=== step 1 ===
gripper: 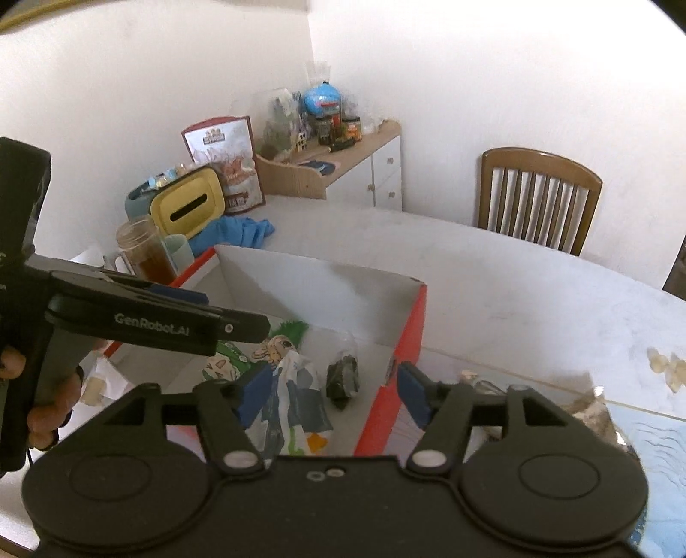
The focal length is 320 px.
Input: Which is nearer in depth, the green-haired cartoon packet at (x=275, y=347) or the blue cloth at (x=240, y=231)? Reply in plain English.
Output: In the depth comparison of the green-haired cartoon packet at (x=275, y=347) and the blue cloth at (x=240, y=231), the closer one is the green-haired cartoon packet.
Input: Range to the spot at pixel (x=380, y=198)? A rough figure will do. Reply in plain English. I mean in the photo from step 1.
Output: The scene depth at the spot at pixel (x=380, y=198) is 106 centimeters.
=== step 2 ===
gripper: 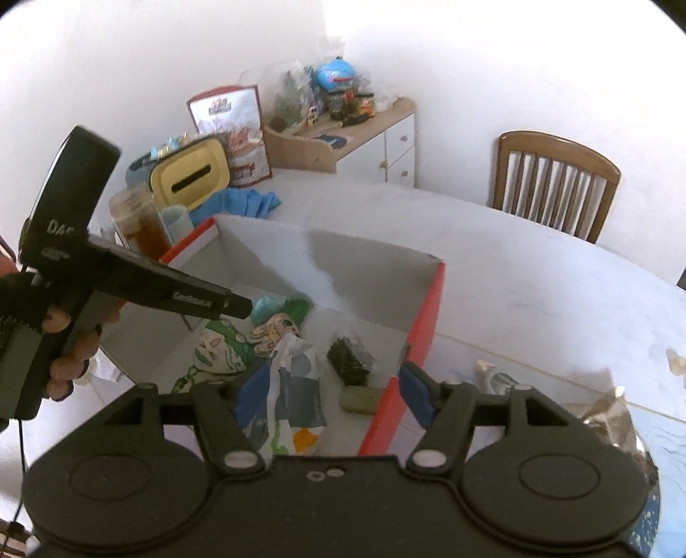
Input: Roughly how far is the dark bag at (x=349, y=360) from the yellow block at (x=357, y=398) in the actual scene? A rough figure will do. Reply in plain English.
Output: The distance from the dark bag at (x=349, y=360) to the yellow block at (x=357, y=398) is 4 centimeters.
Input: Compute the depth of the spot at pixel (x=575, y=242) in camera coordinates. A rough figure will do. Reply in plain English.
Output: The distance between the lens and the spot at pixel (x=575, y=242) is 42 centimeters.
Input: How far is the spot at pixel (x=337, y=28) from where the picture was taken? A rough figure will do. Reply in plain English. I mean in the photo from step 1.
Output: Seen from the camera, the spot at pixel (x=337, y=28) lies at a depth of 91 centimeters.
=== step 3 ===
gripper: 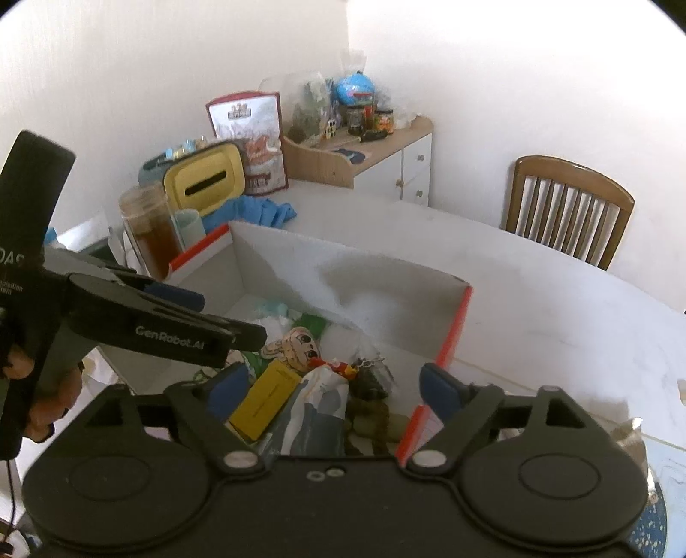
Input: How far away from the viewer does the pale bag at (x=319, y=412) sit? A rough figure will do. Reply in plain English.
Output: From where the picture was taken, the pale bag at (x=319, y=412) is about 23 centimeters away.
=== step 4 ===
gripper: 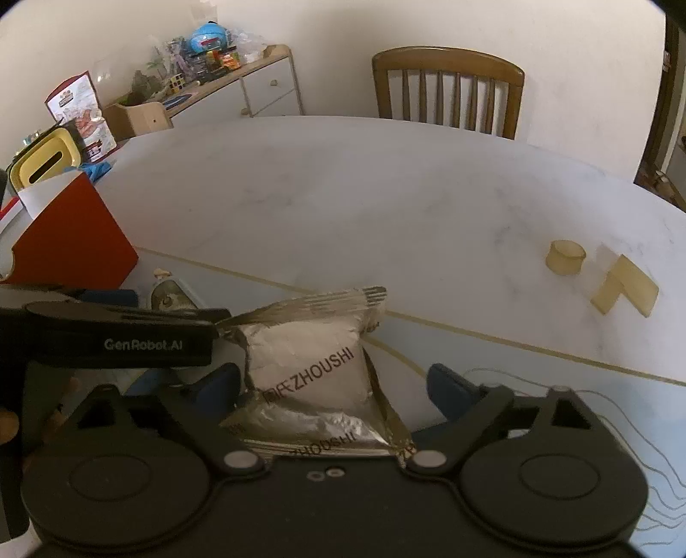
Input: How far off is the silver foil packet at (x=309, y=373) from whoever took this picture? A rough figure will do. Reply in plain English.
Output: From where the picture was taken, the silver foil packet at (x=309, y=373) is about 13 centimeters away.
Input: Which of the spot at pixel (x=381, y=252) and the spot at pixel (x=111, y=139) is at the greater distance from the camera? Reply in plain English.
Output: Of the spot at pixel (x=381, y=252) and the spot at pixel (x=111, y=139), the one farther from the camera is the spot at pixel (x=111, y=139).
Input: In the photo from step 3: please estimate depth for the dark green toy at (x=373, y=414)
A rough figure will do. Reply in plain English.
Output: Along the camera's viewing axis, the dark green toy at (x=373, y=414) is 25 centimeters out.
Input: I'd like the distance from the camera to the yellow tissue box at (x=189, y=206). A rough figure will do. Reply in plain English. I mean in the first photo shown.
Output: The depth of the yellow tissue box at (x=189, y=206) is 59 centimeters.
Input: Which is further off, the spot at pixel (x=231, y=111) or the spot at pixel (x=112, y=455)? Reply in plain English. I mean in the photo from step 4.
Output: Comparing how far the spot at pixel (x=231, y=111) and the spot at pixel (x=112, y=455) are from the camera, the farther is the spot at pixel (x=231, y=111).
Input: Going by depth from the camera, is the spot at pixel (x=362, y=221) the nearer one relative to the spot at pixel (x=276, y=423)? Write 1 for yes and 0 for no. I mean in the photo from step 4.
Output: 0
